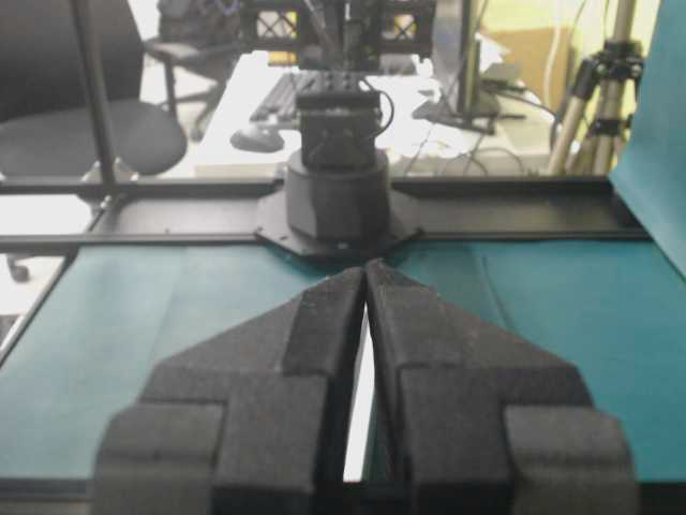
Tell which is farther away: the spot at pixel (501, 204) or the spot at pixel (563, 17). The spot at pixel (563, 17)
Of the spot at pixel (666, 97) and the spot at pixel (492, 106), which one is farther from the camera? The spot at pixel (492, 106)
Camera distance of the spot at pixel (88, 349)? 60.2 cm
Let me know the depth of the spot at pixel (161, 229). 79.7 cm
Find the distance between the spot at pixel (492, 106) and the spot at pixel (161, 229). 183.1 cm
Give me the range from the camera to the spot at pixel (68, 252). 75.0 cm
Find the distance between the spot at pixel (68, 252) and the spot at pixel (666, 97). 63.7 cm
